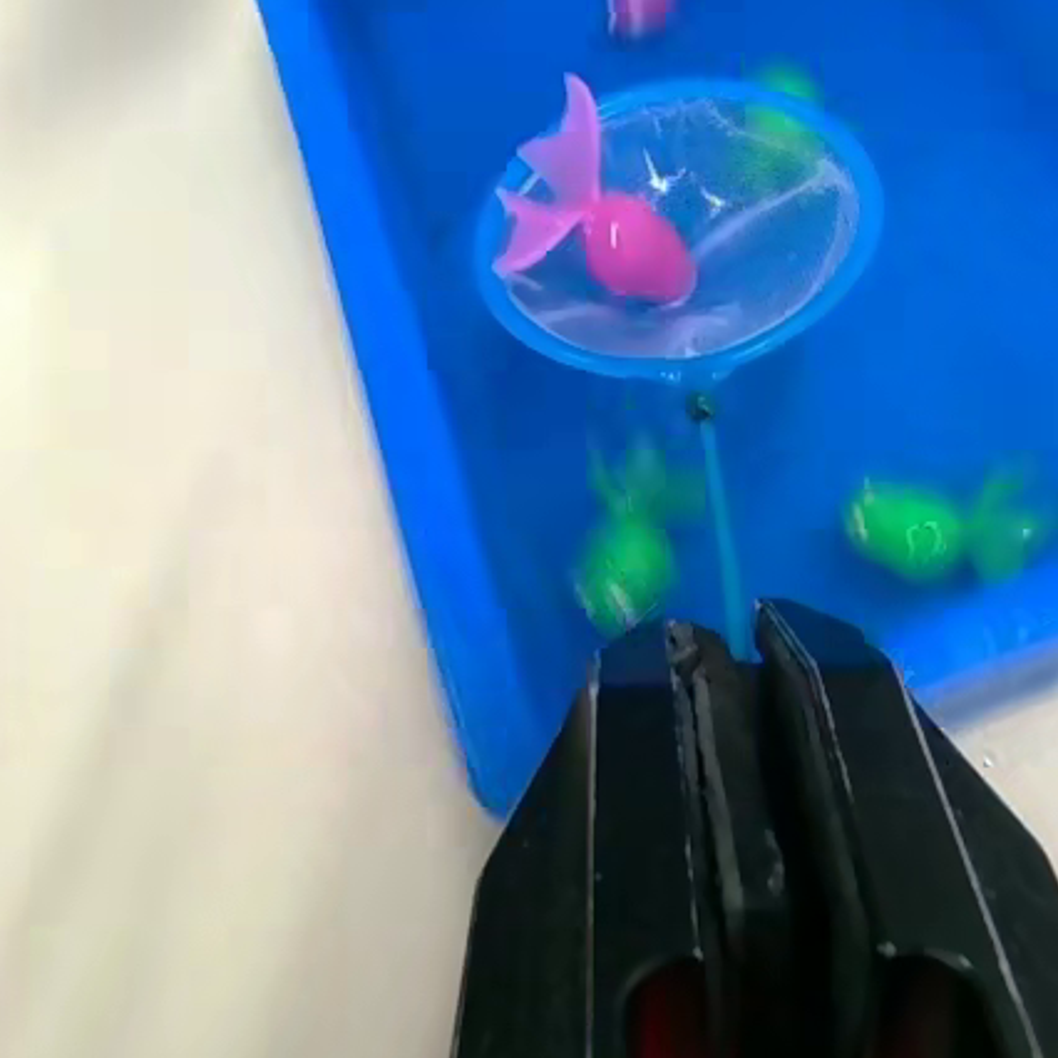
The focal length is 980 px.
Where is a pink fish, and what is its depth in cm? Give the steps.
Position in the image: (634, 252)
Endpoints: (495, 268), (617, 192)
Apparent size = √((617 − 495)² + (268 − 192)²) = 144 px
True size ≈ 2.7 cm
Distance = focal length × true size / apparent size = 980 × 2.7 / 144 = 18.4 cm
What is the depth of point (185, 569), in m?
0.236
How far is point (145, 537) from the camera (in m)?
0.240
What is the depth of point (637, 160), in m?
0.189
